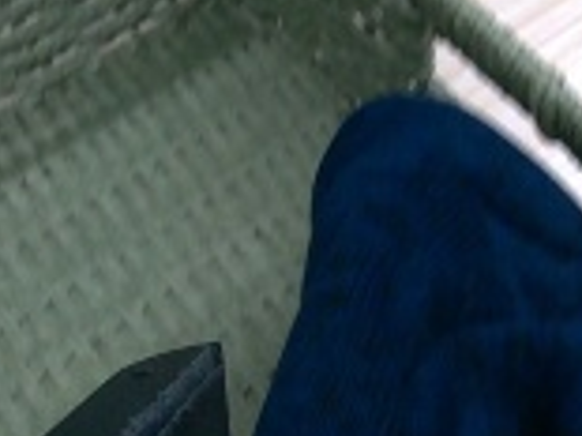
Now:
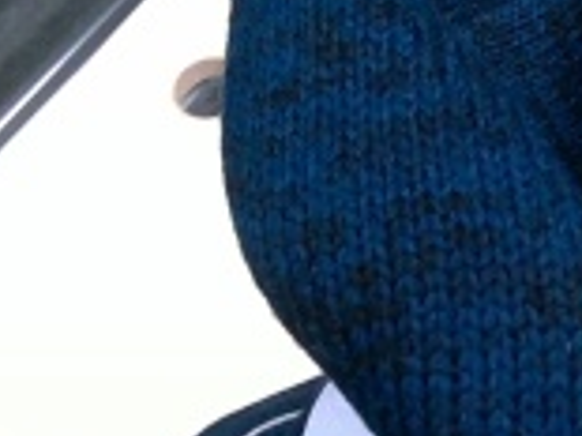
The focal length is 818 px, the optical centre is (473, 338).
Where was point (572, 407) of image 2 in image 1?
moved
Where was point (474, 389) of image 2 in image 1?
moved
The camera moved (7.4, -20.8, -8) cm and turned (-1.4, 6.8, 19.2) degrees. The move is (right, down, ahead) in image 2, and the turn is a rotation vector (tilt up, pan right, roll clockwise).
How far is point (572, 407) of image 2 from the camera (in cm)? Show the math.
In image 1: it moved, so can't triangulate
Depth by eye ≈ 7.2 cm
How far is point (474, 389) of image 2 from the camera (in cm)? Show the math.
In image 1: it moved, so can't triangulate
Depth by eye ≈ 7.2 cm
